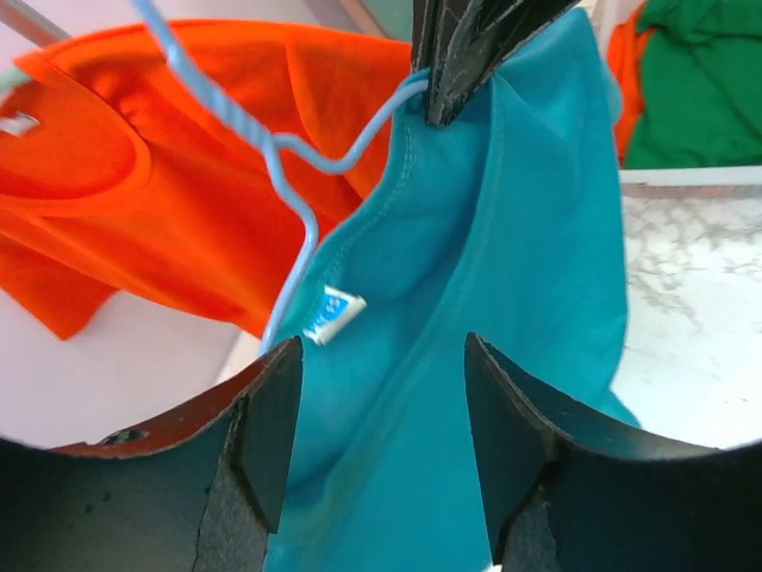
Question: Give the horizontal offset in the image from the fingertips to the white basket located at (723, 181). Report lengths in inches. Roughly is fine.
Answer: 12 to the right

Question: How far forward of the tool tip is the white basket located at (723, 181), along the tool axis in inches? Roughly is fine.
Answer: 10

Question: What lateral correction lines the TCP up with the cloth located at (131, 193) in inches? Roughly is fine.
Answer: 8 to the left

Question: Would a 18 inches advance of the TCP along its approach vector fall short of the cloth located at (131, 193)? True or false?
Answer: false

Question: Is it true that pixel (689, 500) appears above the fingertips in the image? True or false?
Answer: false

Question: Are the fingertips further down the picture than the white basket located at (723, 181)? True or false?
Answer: true

